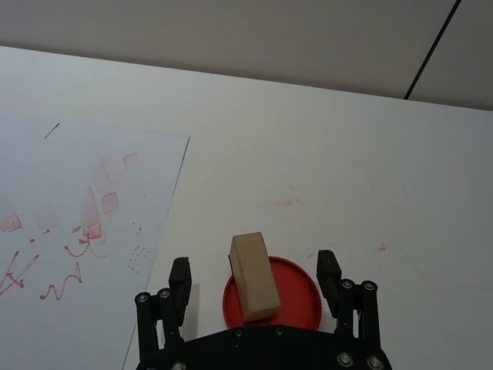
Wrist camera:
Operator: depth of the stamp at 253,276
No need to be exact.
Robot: 19 cm
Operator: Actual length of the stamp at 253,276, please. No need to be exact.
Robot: 6 cm
